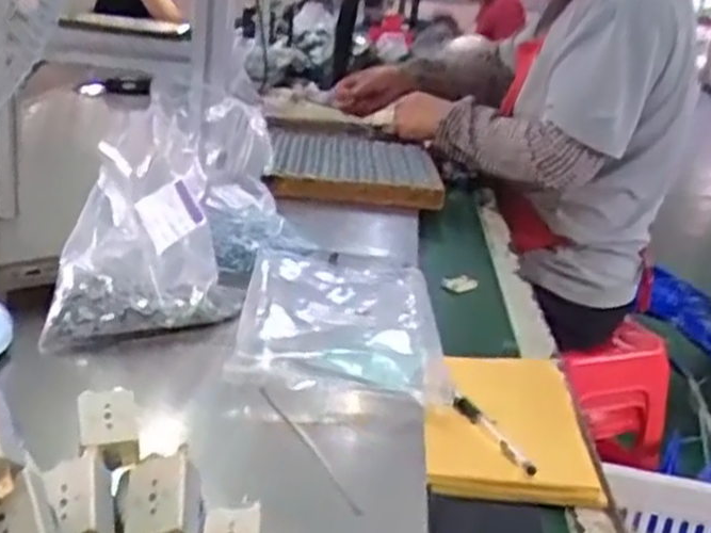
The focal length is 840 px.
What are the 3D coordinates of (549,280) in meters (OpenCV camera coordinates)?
(0.344, 0.026, 1.511)

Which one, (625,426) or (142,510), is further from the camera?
(625,426)

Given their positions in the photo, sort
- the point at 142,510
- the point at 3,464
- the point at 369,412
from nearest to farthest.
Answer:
1. the point at 3,464
2. the point at 142,510
3. the point at 369,412

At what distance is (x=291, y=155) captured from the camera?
1.560m

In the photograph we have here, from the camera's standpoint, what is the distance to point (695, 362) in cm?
252.4

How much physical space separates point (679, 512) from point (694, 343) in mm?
1722

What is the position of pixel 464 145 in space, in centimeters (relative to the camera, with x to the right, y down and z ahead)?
(19.6, -21.8, 153.0)

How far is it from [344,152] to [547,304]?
0.453 metres

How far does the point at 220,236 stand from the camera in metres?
0.941

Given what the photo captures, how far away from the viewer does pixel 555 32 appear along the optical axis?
1.264 meters

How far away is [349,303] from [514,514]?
0.312 meters

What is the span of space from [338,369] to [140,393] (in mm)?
183

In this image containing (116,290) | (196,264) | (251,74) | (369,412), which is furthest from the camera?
(251,74)

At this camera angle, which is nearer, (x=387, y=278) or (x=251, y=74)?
(x=387, y=278)

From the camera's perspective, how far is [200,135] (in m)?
0.988

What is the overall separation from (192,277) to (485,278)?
420 millimetres

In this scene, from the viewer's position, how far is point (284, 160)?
1.585 metres

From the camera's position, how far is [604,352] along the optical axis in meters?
1.629

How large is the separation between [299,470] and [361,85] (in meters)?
1.189

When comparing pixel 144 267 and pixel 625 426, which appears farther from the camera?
pixel 625 426

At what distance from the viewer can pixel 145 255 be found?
2.557 ft

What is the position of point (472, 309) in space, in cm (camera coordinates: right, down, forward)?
(14.1, 5.2, 102.4)

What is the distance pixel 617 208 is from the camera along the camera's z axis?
1501 mm
